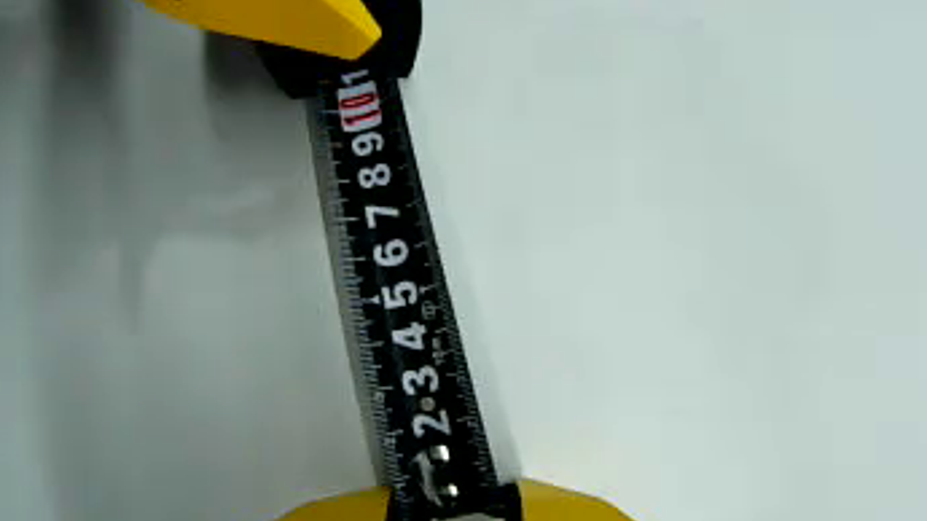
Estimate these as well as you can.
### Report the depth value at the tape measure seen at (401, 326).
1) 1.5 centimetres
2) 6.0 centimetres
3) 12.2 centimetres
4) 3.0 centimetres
3) 12.2 centimetres

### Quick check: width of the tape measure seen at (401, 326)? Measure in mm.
24 millimetres.

